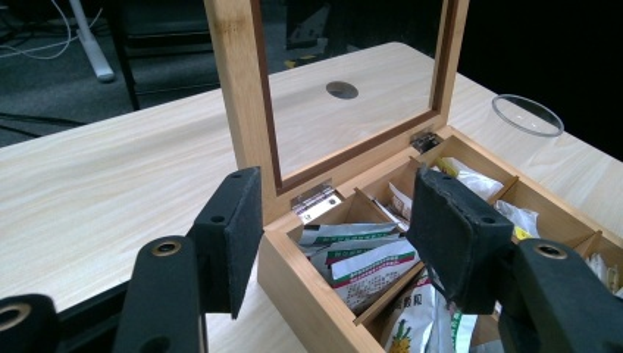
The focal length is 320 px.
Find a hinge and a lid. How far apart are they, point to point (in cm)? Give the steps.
Hinge: at (319, 199), depth ≈ 23.0 cm
Lid: at (323, 118), depth ≈ 21.9 cm
Difference in the image plane ≈ 5.6 cm
Depth difference = 23.0 − 21.9 = 1.1 cm
Distance = √(difference in the image plane² + depth difference²) = √(5.6² + 1.1²) = 5.7 cm
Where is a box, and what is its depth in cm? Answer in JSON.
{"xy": [381, 86], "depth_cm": 24.7}
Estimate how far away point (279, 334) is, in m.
0.234
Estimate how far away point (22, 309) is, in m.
0.052
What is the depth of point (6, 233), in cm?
25.5
